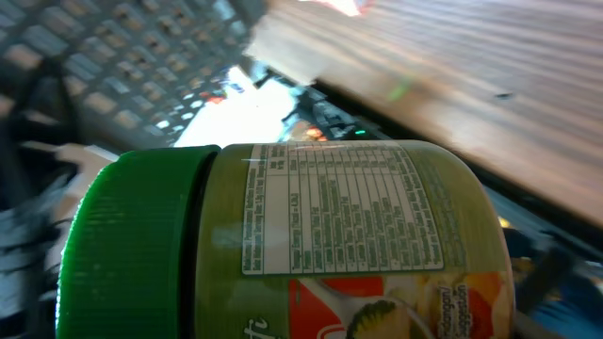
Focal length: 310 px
Prompt: Okay, the spot at pixel <324, 207> versus the spot at pixel <77, 137>: which one's closer to the camera?
Response: spot at pixel <324, 207>

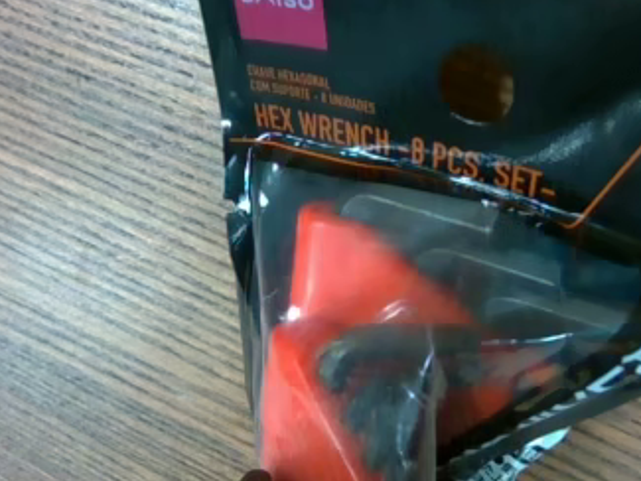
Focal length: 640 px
Prompt: Okay, the spot at pixel <56, 318> versus the spot at pixel <632, 73>: which one's closer to the camera?
Response: spot at pixel <632, 73>

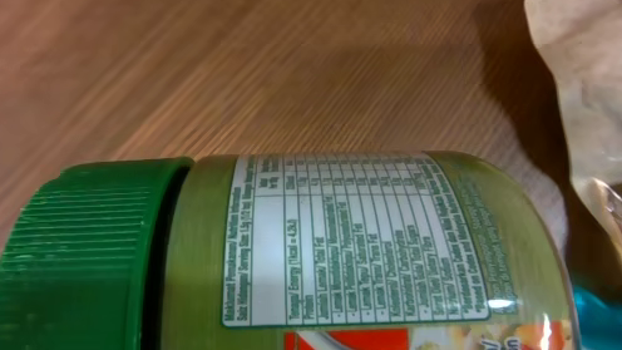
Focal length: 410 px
Prompt: Okay, the spot at pixel <434, 172> versus the spot at pixel <29, 4>: which one's closer to the camera?
Response: spot at pixel <434, 172>

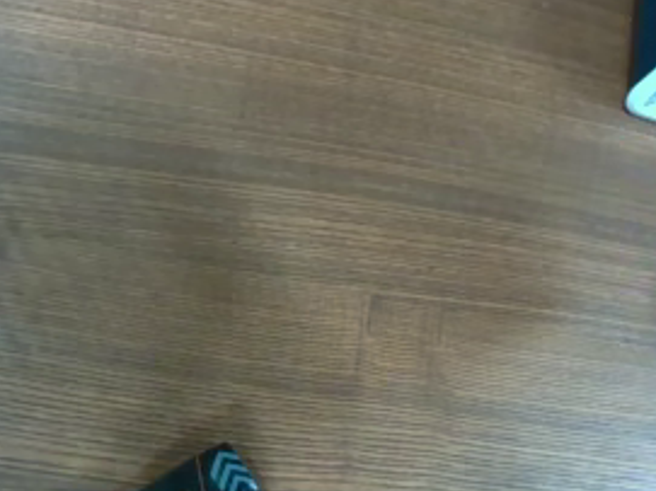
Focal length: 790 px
Prompt: Okay, the spot at pixel <565, 361> versus the spot at pixel <114, 262>: which one's closer to the camera?
Response: spot at pixel <114, 262>

